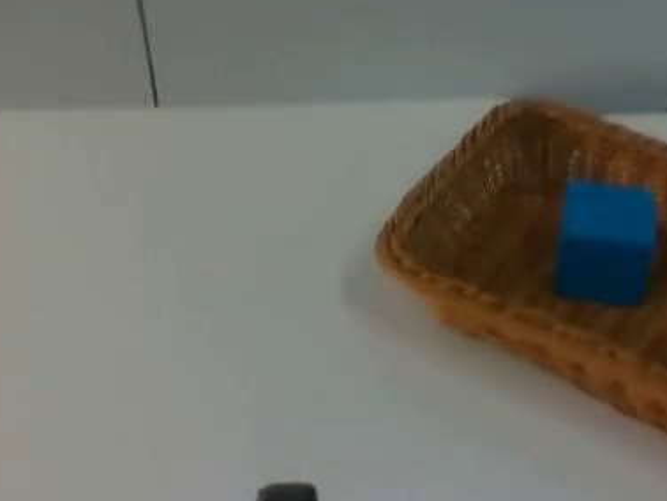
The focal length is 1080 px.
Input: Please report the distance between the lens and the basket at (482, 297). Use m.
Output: 0.570 metres.
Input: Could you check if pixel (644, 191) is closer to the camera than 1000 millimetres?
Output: Yes.
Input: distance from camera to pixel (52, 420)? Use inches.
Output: 23.1 inches.
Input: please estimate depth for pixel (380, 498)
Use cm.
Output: 54.4 centimetres.
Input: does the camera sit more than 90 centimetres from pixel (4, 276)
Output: No.
